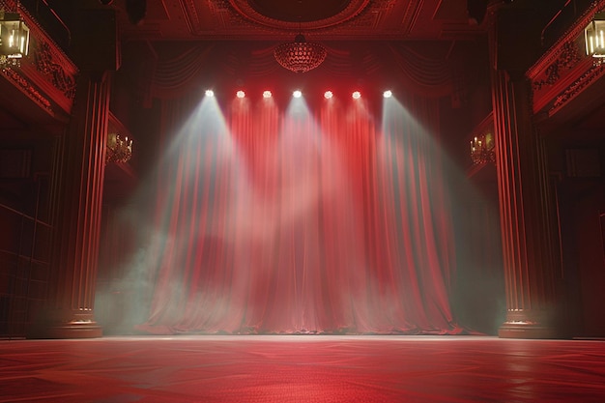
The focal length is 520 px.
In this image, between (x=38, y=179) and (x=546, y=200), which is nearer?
(x=546, y=200)

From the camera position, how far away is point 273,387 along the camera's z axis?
112cm

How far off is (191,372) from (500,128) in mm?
4354

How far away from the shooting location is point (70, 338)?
14.9ft

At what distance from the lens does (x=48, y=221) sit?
5.35m

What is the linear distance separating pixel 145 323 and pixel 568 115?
16.4 ft

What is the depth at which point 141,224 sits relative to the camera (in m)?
6.87

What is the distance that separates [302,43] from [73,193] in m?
2.81

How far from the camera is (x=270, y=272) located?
6.54 metres

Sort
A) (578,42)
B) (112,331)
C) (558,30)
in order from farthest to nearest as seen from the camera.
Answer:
(112,331) → (558,30) → (578,42)

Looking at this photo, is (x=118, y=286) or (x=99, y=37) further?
(x=118, y=286)

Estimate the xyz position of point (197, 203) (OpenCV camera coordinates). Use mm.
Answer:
(-1374, 25, 6820)

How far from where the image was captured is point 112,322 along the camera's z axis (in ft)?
20.8

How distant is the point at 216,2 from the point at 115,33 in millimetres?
1303

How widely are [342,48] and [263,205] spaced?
2.30m

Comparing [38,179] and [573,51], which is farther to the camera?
[38,179]

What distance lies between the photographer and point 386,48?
22.1ft

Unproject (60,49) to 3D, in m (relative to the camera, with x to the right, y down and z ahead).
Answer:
(-2.23, -1.39, 4.79)

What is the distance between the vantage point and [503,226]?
193 inches

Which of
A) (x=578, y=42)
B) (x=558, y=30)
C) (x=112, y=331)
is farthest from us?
(x=112, y=331)

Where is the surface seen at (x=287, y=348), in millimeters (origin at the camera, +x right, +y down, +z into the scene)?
(-84, 822, 2912)

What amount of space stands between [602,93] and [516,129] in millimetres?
812

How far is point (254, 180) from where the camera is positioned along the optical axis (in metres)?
6.86
